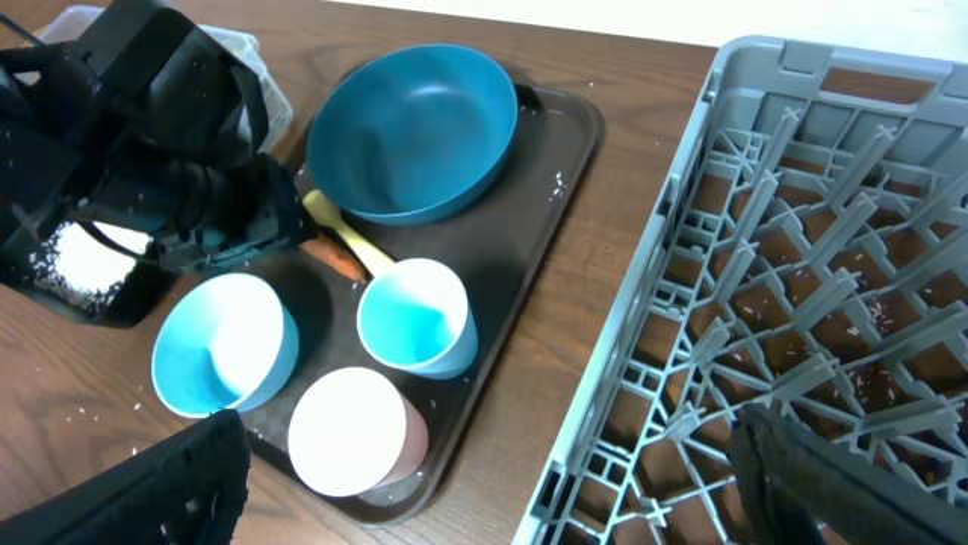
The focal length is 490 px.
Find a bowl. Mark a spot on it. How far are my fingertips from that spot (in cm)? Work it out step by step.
Where the fingertips would meet: pixel (478, 450), depth ≈ 9.5 cm
Bowl: pixel (227, 345), depth ≈ 44.6 cm
Forward = object depth - fingertip depth = 44.6 - 9.5 = 35.1 cm
Right of the fingertips ≈ -23.0 cm
Down from the fingertips ≈ 3.4 cm
Distance = sqrt(forward^2 + right^2 + down^2) = sqrt(35.1^2 + (-23.0)^2 + 3.4^2) = 42.1 cm
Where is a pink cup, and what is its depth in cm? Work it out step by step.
Position in the image: (357, 426)
Opposite edges: (335, 370), (372, 487)
Size in the image = sqrt((372 - 335)^2 + (487 - 370)^2) = 123 px
True size ≈ 7.6 cm
Depth = focal length * true size / size in the image = 490 * 7.6 / 123 = 30.3 cm
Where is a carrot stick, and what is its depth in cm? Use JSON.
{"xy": [321, 247], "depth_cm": 45.5}
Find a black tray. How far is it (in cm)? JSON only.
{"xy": [492, 241], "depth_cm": 43.4}
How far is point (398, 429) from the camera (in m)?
0.298
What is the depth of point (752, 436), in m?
0.083
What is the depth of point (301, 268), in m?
0.465
